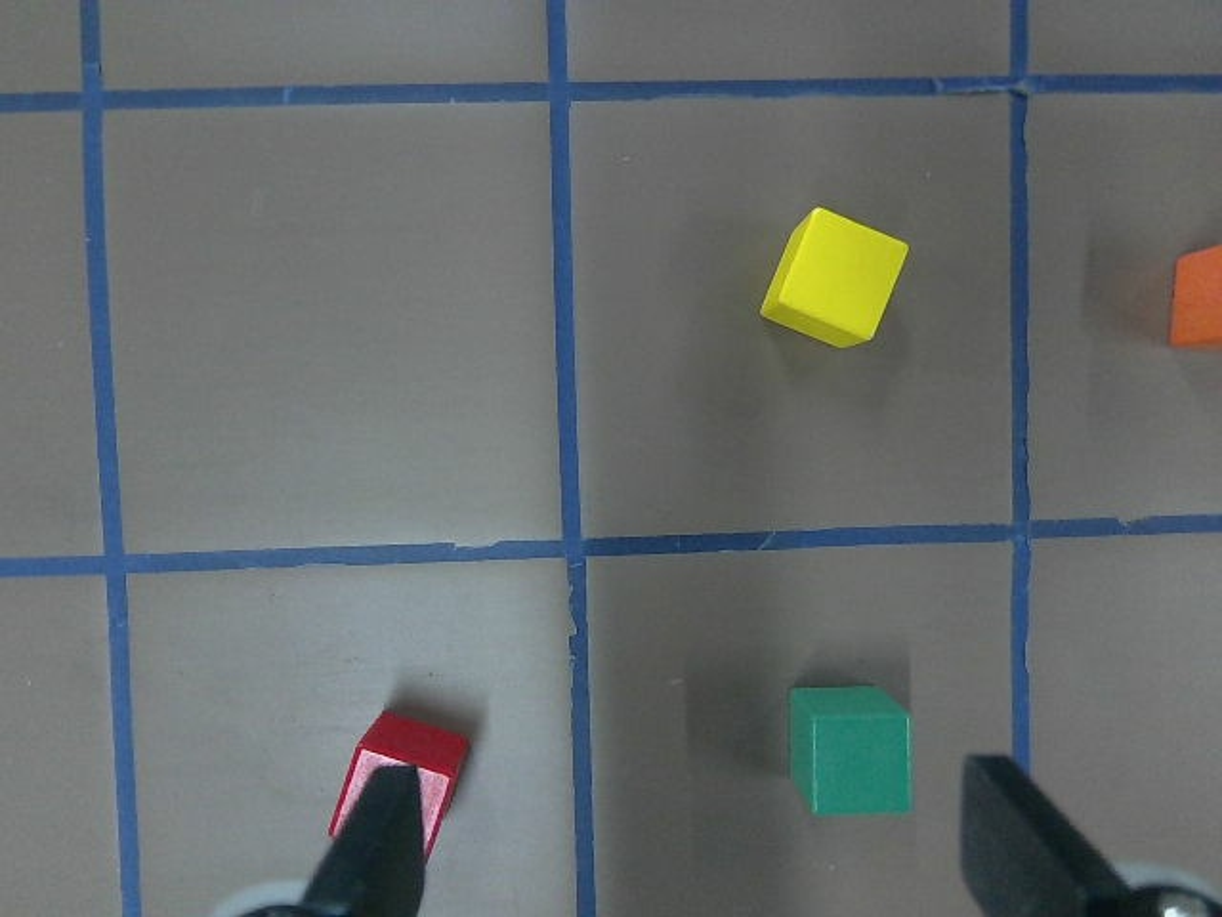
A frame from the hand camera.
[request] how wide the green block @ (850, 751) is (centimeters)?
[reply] Approximately 6.3 cm.
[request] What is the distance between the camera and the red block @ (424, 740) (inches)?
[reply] 18.1 in from the camera.
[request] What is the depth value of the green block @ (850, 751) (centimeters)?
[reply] That's 43.1 cm.
